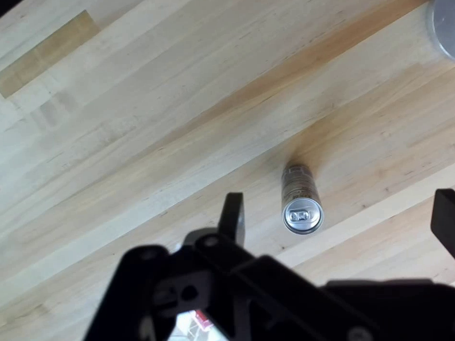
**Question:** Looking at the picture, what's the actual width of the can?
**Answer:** 4.7 cm

